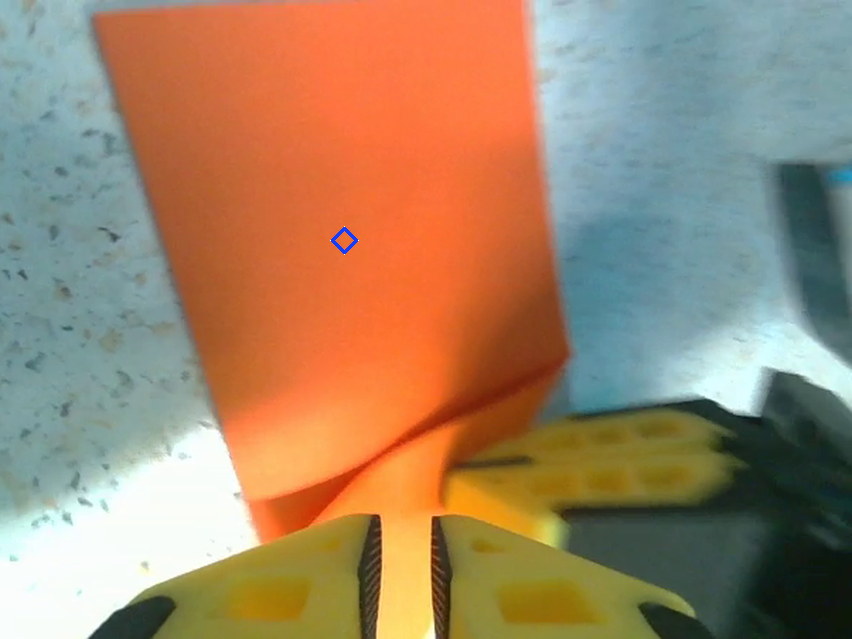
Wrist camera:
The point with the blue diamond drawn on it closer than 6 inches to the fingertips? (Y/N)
Y.

